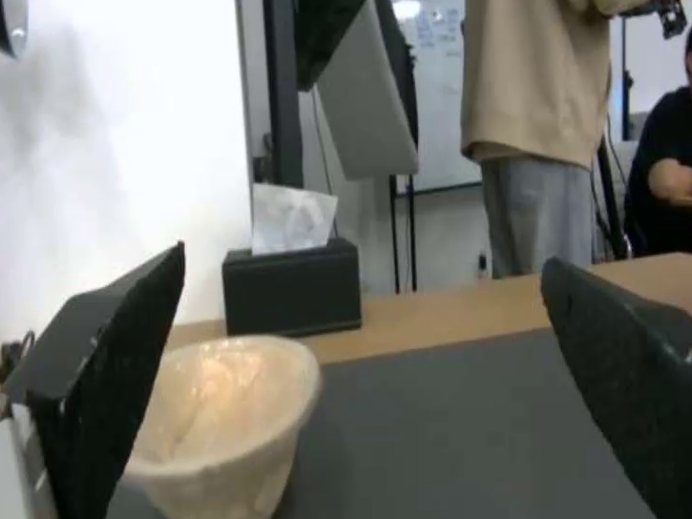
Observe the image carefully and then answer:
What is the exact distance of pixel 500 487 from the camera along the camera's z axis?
1.152ft

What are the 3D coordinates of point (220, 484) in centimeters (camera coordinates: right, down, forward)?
(-7.4, 9.9, 26.7)

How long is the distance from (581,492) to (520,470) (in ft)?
0.14

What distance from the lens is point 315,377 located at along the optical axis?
33.8 cm

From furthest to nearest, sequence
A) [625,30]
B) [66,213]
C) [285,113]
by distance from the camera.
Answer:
[625,30] → [285,113] → [66,213]

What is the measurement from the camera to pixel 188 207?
0.80 meters

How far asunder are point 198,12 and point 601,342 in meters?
0.81

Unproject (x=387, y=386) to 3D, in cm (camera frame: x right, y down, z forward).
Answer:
(4.6, 10.5, 51.4)

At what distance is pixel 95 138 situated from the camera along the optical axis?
0.77m

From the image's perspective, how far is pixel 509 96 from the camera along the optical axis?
1201 mm

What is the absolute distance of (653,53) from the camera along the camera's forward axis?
3153 millimetres

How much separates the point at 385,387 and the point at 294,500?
184mm

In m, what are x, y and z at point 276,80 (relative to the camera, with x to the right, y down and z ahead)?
(-0.143, -0.273, 0.940)

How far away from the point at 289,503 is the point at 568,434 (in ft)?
0.80

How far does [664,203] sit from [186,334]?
1766mm

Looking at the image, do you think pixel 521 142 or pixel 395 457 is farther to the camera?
pixel 521 142

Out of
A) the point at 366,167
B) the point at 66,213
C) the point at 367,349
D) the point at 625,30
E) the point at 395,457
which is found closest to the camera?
the point at 395,457

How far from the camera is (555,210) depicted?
3.997 ft

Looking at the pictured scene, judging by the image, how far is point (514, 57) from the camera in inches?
47.05

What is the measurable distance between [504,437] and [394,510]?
0.425 feet

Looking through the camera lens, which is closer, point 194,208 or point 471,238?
point 194,208

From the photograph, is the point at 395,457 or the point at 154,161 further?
the point at 154,161

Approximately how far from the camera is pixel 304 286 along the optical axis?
2.236 feet
